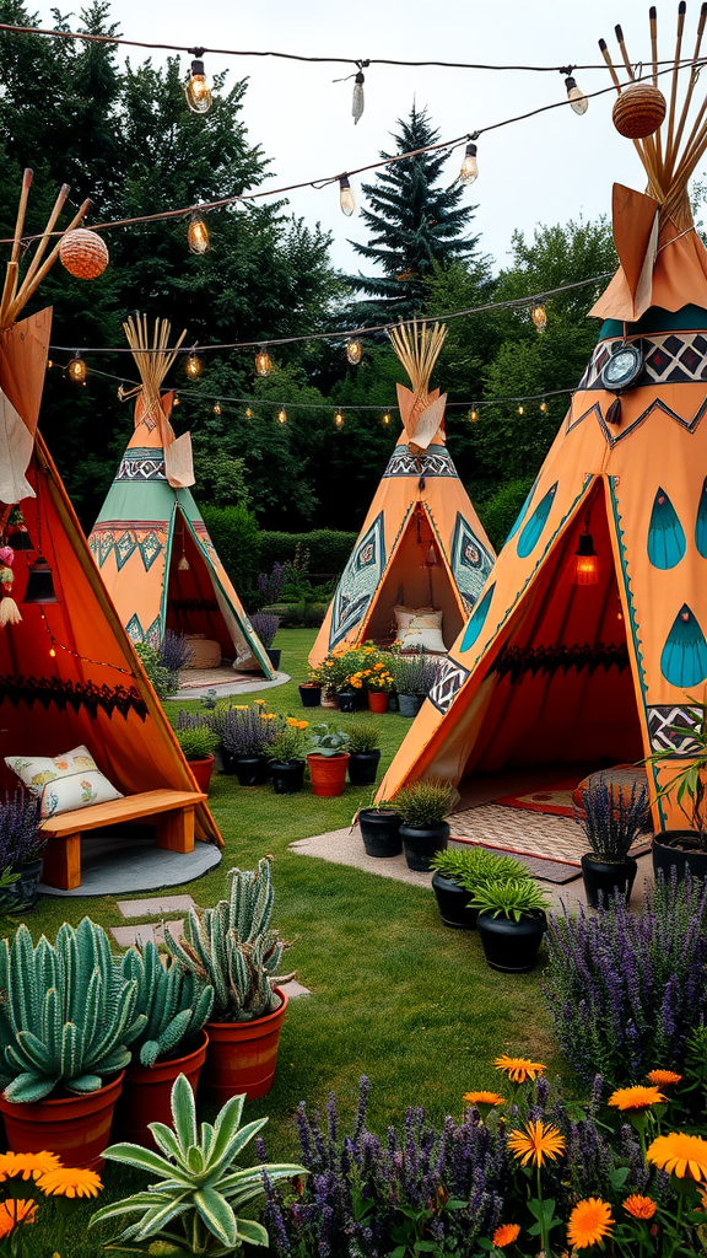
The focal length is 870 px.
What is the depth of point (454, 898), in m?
4.22
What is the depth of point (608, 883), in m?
4.20
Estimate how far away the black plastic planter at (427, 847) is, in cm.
496.9
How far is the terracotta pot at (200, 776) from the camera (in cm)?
656.6
